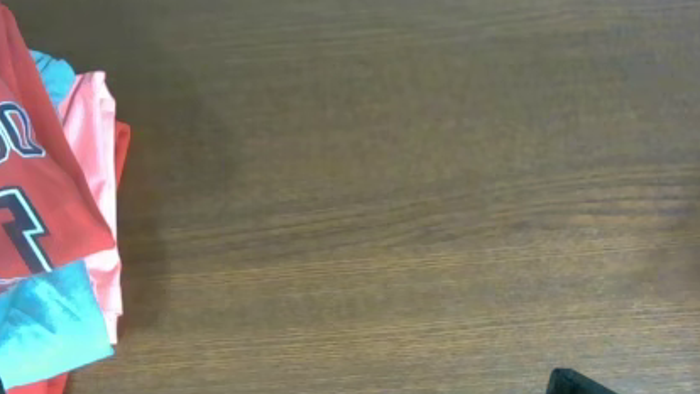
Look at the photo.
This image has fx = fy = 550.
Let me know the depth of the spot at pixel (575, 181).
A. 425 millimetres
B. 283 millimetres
A
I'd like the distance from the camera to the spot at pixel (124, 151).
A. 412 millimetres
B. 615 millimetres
A
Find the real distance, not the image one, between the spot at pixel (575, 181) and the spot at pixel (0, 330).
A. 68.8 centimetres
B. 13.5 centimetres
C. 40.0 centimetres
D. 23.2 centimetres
C
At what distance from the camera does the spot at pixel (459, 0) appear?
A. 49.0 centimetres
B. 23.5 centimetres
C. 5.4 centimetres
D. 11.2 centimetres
A
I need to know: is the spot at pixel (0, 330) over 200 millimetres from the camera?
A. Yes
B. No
A
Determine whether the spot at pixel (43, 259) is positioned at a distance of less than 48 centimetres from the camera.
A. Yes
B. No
A
